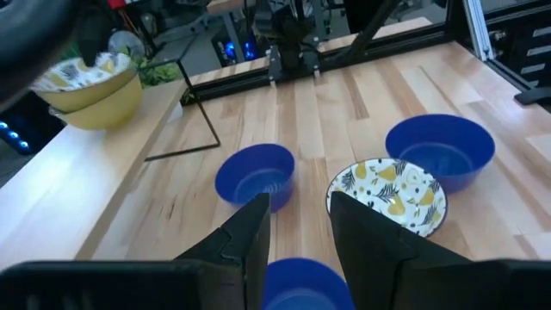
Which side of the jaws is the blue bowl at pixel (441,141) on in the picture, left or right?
Right.
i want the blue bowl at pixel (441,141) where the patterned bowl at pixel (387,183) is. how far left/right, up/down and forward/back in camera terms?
Left by 3.9 inches, then down by 2.2 inches, then back by 2.1 inches.
